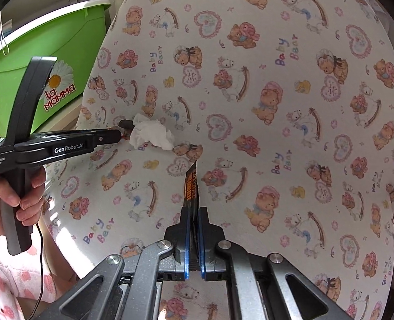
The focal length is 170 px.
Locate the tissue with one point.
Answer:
(150,135)

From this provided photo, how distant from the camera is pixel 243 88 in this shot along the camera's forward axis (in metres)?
0.168

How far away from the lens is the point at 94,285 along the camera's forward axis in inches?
1.74

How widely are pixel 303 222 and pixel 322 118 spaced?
0.375ft

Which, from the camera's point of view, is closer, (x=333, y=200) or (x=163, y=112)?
(x=333, y=200)

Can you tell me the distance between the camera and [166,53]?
184 mm

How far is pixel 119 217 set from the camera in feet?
0.469

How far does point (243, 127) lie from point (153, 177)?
0.119 m

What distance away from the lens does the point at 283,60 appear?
0.428 feet

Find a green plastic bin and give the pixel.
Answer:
(15, 76)

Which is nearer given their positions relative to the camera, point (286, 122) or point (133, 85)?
point (286, 122)

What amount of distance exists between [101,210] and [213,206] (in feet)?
0.381

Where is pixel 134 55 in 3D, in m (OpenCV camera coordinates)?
(-0.090, -0.153, 0.196)

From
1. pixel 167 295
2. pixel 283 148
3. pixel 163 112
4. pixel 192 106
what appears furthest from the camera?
pixel 163 112

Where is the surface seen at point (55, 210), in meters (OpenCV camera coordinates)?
(-0.180, 0.062, 0.146)

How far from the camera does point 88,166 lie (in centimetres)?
19.6

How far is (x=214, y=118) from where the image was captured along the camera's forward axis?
0.205 metres

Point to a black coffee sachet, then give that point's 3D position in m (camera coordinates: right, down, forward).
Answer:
(190, 188), at (-0.005, 0.023, 0.136)

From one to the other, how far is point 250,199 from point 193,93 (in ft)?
0.470

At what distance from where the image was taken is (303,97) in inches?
5.61
